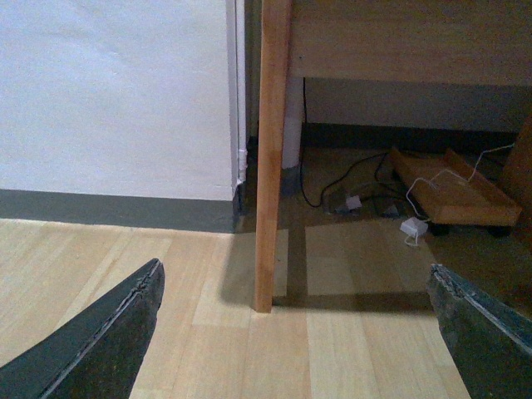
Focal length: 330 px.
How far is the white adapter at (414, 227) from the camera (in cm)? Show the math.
True span ~ 6.2 cm
Opposite edges: (404, 222), (424, 232)
Span in pixels = sqrt((424 - 404)**2 + (232 - 222)**2) = 22 px
Depth = focal length * true span / span in pixels = 330 * 6.2 / 22 = 93.0 cm
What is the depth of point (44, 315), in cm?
69.6
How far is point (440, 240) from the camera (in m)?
0.967
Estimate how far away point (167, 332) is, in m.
0.675
